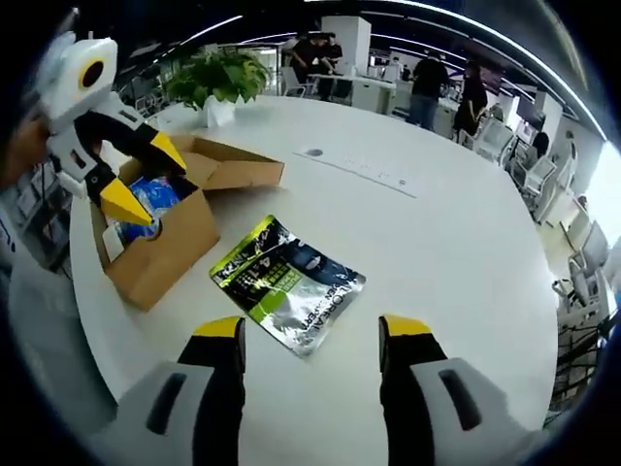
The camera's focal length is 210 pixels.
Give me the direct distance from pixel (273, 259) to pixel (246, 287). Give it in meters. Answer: ~0.049 meters
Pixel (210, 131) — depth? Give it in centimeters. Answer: I'd say 59.7 centimeters.
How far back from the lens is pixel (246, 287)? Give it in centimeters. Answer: Pixel (246, 287) sits about 22.3 centimeters away.
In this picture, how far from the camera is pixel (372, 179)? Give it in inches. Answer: The depth is 15.5 inches.
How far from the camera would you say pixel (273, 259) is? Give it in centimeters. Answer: It's about 25.2 centimeters away.
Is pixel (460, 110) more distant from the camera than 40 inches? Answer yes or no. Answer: yes
